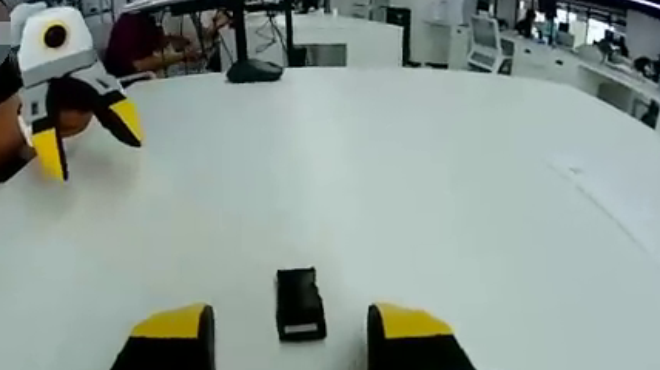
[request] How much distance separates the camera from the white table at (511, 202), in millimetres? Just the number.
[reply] 209
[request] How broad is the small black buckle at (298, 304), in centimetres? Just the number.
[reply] 2.1
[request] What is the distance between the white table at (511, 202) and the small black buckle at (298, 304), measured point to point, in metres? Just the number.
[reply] 0.183
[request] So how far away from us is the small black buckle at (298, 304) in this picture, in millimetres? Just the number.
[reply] 139
